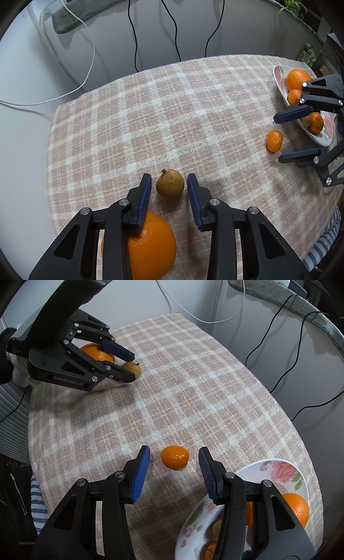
The spot at (x=203, y=85) sits 18.0 cm from the camera.
Relative to the camera, the spot at (x=100, y=70) sits at a depth of 32.0 cm.
The vector from the brownish pear at (x=170, y=184) to the big orange at (x=150, y=243) has a length of 5.5 cm.
Depth-wise, of the spot at (x=153, y=156) and the brownish pear at (x=170, y=184), the nearer is the brownish pear at (x=170, y=184).
